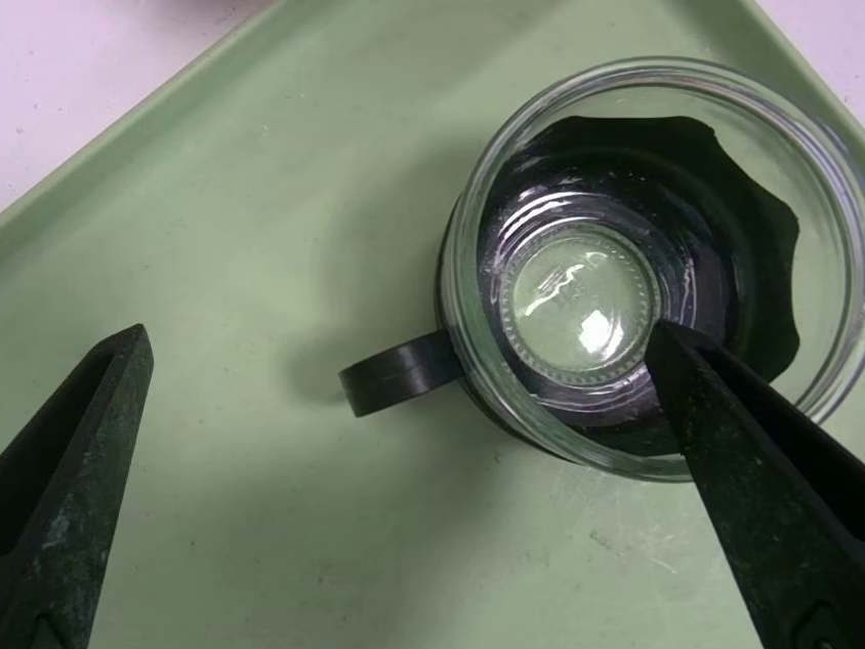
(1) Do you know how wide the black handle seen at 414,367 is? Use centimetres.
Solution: It's about 1.1 centimetres across.
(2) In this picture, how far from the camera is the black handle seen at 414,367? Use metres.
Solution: It's about 0.130 metres away.
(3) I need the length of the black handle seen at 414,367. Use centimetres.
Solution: close to 2.4 centimetres
